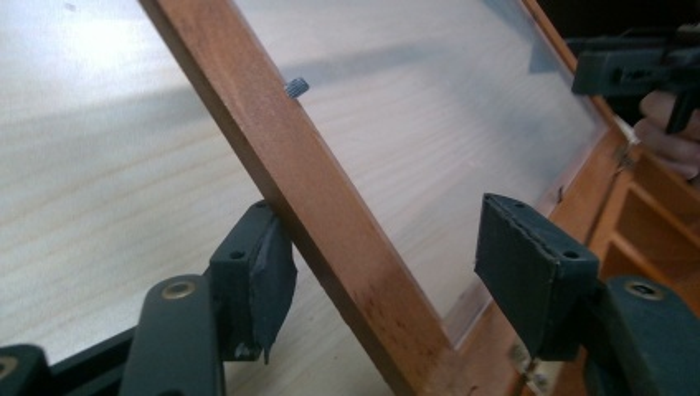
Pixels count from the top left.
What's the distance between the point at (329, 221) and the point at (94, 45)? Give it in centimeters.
16.5
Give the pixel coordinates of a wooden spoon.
No wooden spoon visible.
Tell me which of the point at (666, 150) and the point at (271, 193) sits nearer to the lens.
point at (271, 193)
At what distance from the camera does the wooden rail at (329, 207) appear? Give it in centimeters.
8.8
